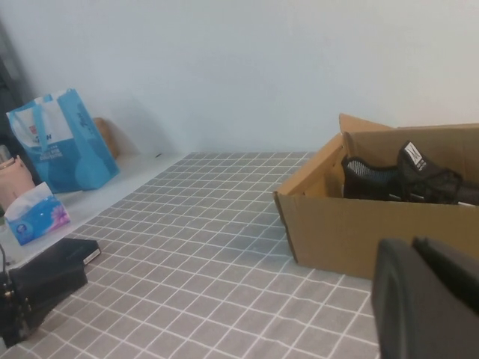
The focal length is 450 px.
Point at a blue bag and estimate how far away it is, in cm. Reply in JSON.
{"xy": [63, 138], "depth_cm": 126.4}
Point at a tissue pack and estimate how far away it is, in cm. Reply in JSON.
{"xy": [34, 217], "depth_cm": 109.1}
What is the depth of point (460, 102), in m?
0.80
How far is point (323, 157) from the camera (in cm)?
70.2
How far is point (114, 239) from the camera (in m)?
0.96
